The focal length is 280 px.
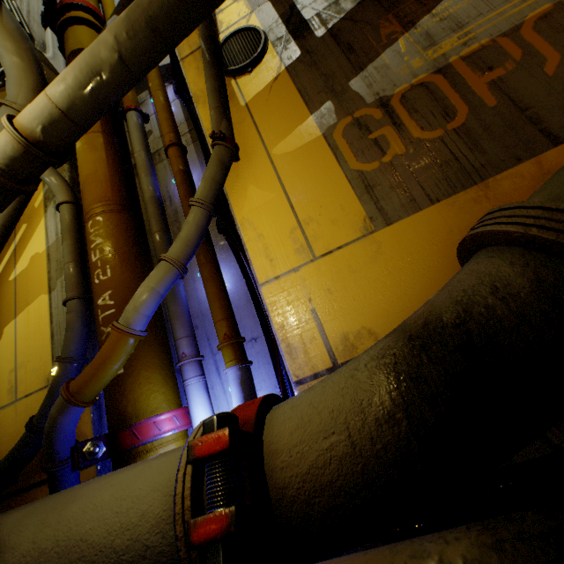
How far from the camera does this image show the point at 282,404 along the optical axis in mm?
1705

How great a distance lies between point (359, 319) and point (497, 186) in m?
1.73

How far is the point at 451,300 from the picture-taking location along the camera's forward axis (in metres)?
1.42

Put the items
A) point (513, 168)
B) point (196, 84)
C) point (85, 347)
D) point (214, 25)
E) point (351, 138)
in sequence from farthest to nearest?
point (196, 84), point (214, 25), point (85, 347), point (351, 138), point (513, 168)

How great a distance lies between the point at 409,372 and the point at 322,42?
13.8ft

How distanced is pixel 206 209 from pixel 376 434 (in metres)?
2.62

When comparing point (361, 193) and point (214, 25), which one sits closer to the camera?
point (361, 193)

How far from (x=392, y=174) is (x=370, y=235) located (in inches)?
27.5

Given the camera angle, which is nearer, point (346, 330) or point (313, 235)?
point (346, 330)

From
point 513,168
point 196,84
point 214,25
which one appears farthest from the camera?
point 196,84

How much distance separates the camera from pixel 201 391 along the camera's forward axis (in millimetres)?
3021

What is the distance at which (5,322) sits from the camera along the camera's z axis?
13.6 feet

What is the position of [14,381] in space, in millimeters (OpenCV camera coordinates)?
(-3609, 1338, 3805)

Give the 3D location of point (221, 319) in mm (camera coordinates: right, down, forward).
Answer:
(-666, 413, 3113)

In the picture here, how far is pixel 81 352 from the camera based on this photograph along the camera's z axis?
3361 mm

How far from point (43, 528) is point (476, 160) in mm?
4327

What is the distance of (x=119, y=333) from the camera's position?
2600mm

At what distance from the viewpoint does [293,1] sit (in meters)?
3.99

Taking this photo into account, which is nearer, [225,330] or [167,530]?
[167,530]

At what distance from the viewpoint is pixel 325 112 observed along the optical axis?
3.34m

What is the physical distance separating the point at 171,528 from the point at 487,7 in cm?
526

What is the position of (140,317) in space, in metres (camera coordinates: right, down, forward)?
(-1.35, 0.34, 2.70)

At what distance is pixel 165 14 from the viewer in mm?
2953
